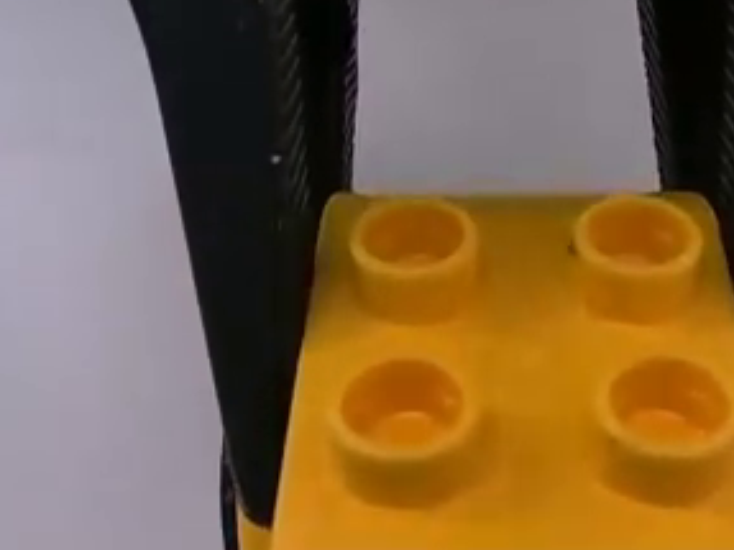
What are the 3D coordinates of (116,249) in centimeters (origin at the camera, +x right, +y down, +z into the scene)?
(-4.1, -0.4, 17.6)

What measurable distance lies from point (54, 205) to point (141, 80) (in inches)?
1.63

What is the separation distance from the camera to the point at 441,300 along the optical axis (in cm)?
7.7

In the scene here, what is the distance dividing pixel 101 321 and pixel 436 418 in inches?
4.03

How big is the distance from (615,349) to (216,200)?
3.1 cm

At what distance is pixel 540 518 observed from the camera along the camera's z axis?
6.3 centimetres

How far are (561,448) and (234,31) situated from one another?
3.6cm

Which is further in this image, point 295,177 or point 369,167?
point 369,167

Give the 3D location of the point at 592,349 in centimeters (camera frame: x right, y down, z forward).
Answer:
(1.7, 0.5, 7.3)

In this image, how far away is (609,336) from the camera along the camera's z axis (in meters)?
0.074

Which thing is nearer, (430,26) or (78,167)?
(78,167)

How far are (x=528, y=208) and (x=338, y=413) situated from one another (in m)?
0.029

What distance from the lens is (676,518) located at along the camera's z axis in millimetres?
61

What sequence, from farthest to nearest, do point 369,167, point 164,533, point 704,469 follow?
point 369,167
point 164,533
point 704,469

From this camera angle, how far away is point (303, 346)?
0.076 meters

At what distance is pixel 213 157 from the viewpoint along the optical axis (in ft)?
0.247

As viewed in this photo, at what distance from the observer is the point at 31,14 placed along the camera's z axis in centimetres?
24.2

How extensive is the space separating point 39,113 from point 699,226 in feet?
0.523

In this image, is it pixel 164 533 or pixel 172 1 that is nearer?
pixel 172 1

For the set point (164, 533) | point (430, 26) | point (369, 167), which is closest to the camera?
point (164, 533)

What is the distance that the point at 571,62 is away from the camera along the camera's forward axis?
8.27 inches

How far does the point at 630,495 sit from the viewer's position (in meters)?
0.063

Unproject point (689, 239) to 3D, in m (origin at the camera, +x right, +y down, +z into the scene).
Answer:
(0.025, -0.003, 0.076)
